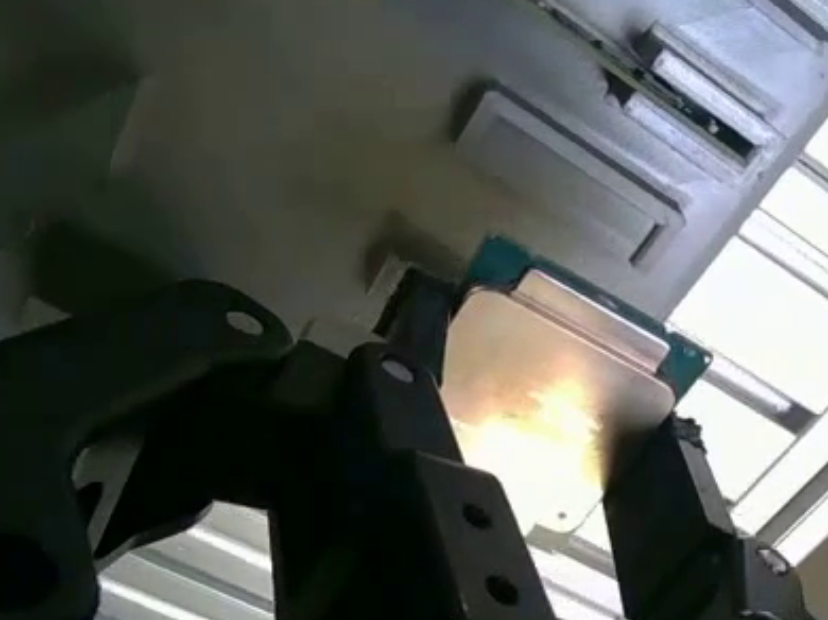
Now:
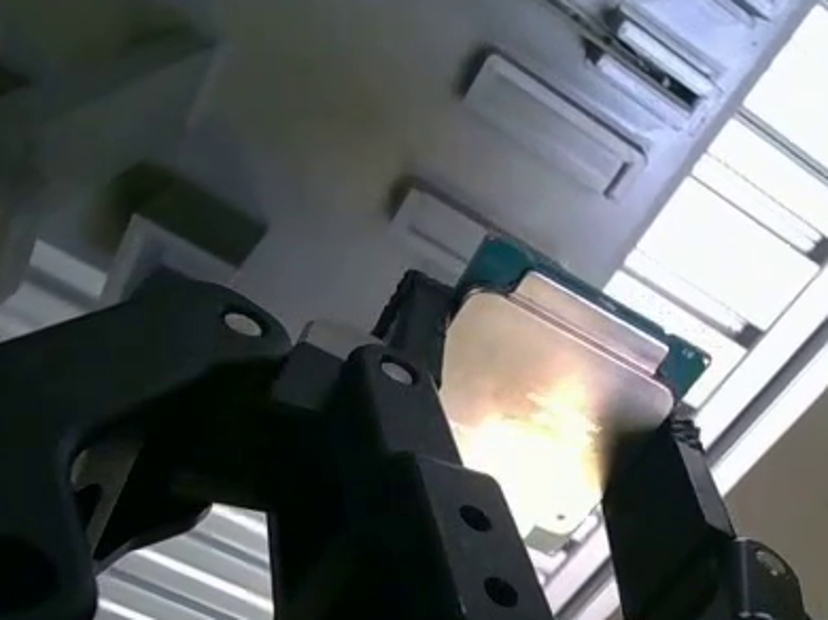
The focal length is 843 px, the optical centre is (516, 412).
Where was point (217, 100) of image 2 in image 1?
[147, 147]
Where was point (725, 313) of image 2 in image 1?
[771, 394]
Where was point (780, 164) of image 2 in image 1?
out of view
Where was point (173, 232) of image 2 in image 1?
hidden
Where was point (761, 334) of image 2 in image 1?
[814, 417]
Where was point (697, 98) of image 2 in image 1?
[753, 148]
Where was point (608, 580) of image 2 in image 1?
out of view
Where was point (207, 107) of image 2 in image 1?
[134, 155]
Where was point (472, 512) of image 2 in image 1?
on the gripper
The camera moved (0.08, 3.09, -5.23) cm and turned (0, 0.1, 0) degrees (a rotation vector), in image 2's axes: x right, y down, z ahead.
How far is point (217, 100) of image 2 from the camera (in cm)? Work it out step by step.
In image 1: (147, 147)
Lens distortion: small
Without the rotation = (147, 147) rotated by (0, -0.1, 0) degrees = (145, 147)
Disparity in x = 145 - 217 = -72 px
Pixels from centre = 145 - 516 = -371 px
Depth = (focal length * move right - pixels from centre * move ahead) / disparity = (843 * 0.08 - (-371) * (-5.23)) / (-72) = (67.44 - 1940.33) / (-72) = -1872.89 / (-72) = 26.0 cm
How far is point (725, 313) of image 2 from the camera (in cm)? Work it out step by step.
In image 1: (771, 394)
Lens distortion: small
Without the rotation = (771, 394) rotated by (0, -0.1, 0) degrees = (769, 394)
Disparity in y = 394 - 313 = 81 px
Pixels from centre = 394 - 412 = -18 px
Depth = (focal length * move down - pixels from centre * move ahead) / disparity = (843 * 3.09 - (-18) * (-5.23)) / 81 = (2604.87 - 94.14) / 81 = 2510.73 / 81 = 31.0 cm
